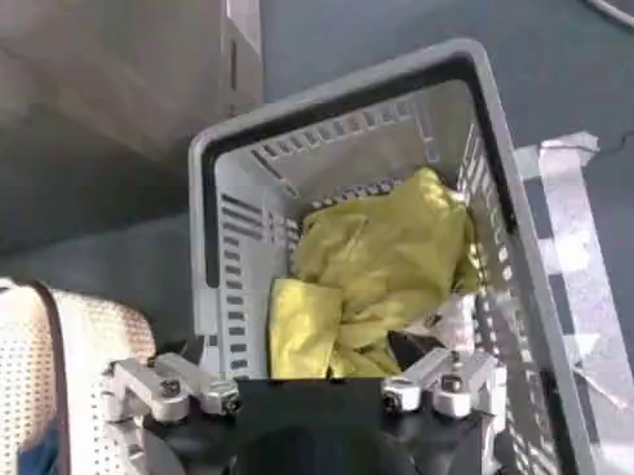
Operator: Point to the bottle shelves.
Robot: Not in this picture.
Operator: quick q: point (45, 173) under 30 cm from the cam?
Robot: Nope.
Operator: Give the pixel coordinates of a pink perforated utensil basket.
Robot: Not in view.
